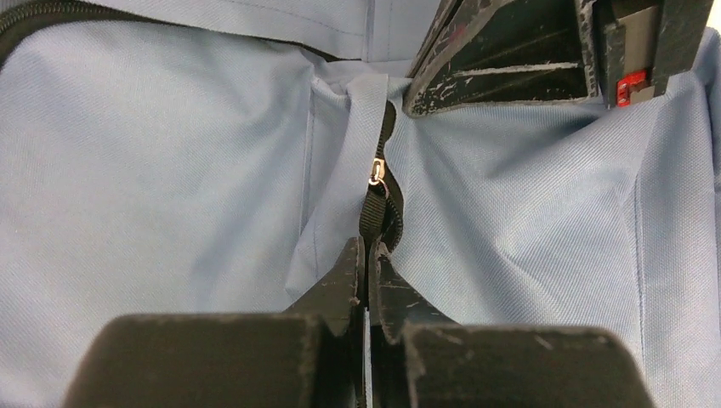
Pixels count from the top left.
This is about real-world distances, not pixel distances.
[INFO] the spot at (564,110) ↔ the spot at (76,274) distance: 27 centimeters.
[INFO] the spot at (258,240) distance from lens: 19 centimeters.
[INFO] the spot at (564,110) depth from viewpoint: 19 centimeters.
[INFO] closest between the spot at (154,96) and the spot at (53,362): The spot at (53,362).
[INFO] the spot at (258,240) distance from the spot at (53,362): 11 centimeters.
